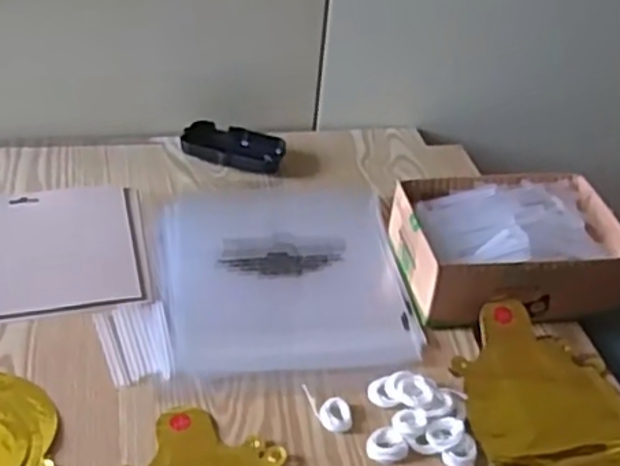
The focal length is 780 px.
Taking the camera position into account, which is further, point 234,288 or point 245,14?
point 245,14

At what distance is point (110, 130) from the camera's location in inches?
33.63

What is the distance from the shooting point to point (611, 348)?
2.310 ft

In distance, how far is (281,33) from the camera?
83.1 centimetres

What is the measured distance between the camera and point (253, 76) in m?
0.849

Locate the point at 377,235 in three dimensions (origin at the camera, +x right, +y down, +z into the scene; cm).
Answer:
(6.5, 0.2, 75.9)

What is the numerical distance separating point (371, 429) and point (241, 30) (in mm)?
440

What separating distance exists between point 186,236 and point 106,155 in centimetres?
16.9

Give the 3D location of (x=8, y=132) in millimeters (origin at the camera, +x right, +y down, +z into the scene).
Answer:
(-327, -109, 833)

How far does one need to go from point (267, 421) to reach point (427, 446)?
120 mm

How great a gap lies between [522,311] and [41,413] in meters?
0.397

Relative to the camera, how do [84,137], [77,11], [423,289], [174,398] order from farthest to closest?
1. [84,137]
2. [77,11]
3. [423,289]
4. [174,398]

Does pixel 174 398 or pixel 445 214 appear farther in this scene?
pixel 445 214

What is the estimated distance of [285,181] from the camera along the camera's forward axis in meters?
0.844

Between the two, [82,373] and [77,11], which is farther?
[77,11]

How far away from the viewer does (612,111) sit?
1027mm

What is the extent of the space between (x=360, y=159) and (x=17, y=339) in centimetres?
42.3

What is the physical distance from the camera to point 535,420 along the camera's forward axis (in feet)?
1.984

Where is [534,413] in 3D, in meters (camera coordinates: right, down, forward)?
(0.173, 0.139, 0.609)

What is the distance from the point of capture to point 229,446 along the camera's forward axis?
0.566 m

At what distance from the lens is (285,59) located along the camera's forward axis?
0.851 meters

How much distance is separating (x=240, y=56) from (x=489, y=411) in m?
0.447

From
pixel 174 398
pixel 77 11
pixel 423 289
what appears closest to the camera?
pixel 174 398
